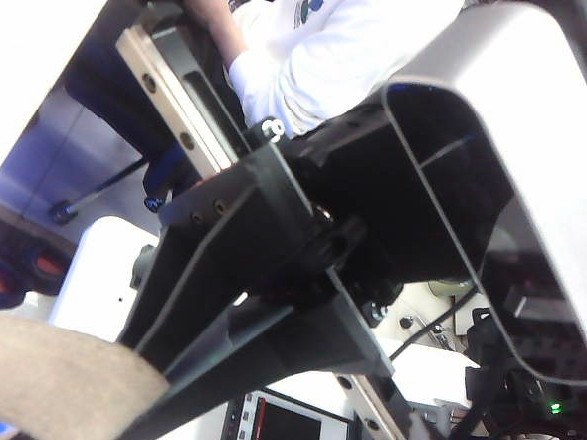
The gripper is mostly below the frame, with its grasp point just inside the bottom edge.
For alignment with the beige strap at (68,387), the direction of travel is left.
